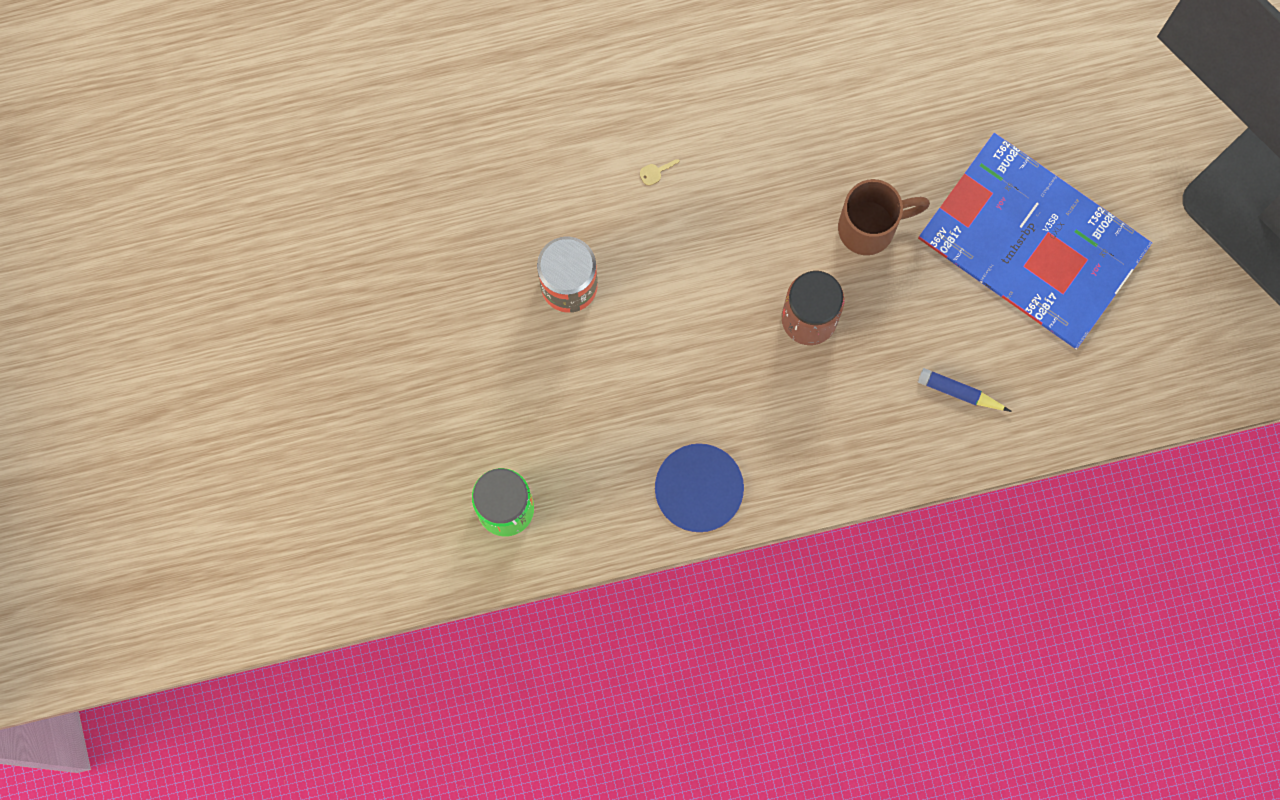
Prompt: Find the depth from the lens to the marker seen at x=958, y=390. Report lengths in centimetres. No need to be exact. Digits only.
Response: 332

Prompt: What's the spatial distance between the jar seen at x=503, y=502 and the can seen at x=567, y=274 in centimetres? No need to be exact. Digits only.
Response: 27

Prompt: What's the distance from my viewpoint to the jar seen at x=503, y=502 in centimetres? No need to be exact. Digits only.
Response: 318

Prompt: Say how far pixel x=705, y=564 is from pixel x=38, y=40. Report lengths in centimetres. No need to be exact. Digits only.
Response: 131

